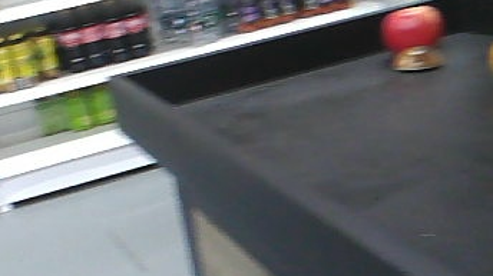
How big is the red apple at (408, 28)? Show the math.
Real size ~ 10.5 cm
Edge pixels: (381, 34), (443, 21)
Size in pixels = sqrt((443 - 381)**2 + (34 - 21)**2) = 63 px
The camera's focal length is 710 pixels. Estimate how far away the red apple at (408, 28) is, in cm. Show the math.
Depth = focal length * real size / size in pixels = 710 * 10.5 / 63 = 118.3 cm
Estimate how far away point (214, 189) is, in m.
0.877
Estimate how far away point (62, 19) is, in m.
3.002
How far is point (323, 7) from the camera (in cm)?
311.6
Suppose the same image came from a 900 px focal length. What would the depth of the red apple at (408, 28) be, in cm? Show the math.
Depth = focal length * real size / size in pixels = 900 * 10.5 / 63 = 150.0 cm
